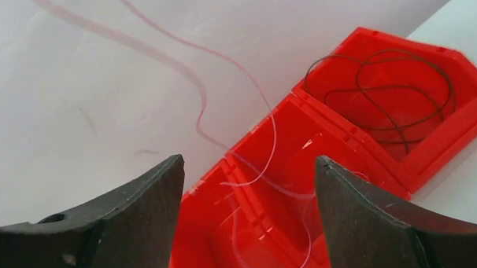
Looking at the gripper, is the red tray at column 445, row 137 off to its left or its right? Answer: right
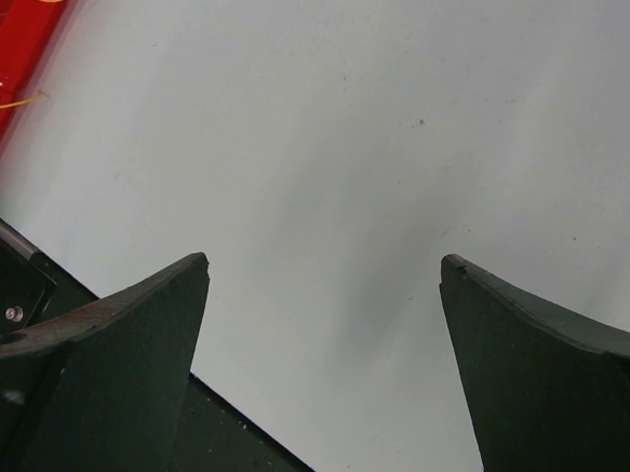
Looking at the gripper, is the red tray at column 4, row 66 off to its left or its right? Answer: left
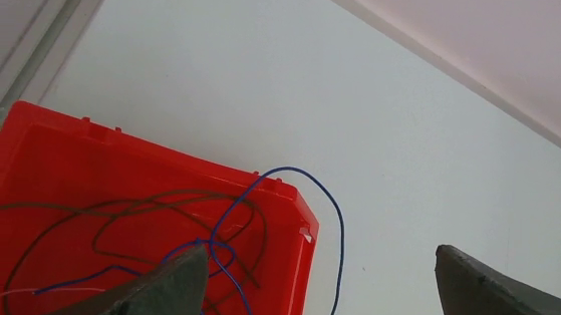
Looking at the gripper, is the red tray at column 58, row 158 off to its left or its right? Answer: left
